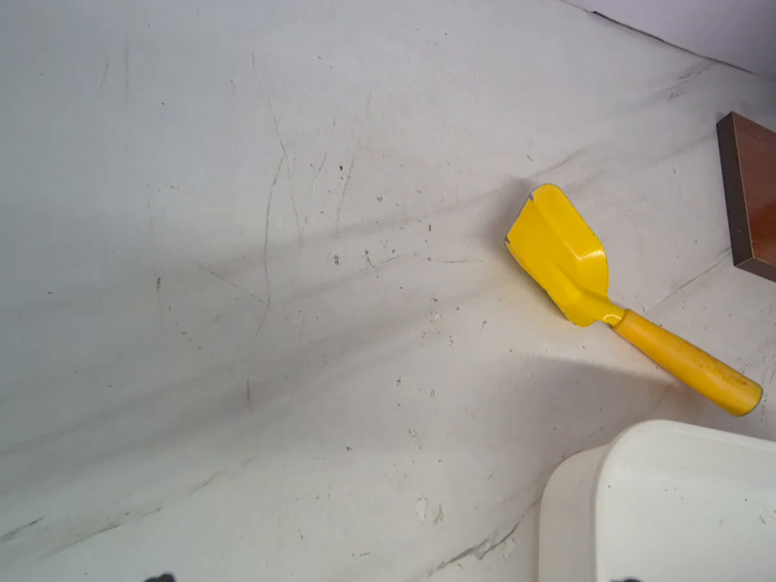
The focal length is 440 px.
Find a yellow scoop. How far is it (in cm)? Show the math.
Location: (554, 246)
Endpoints: (521, 211), (716, 403)
Size in the image = sqrt((716 - 521)^2 + (403 - 211)^2) = 274 px
Actual size: about 18.4 cm
Depth = focal length * actual size / size in the image = 440 * 18.4 / 274 = 29.5 cm
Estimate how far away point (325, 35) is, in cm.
31.1
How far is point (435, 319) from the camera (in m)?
0.275
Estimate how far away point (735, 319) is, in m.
0.361
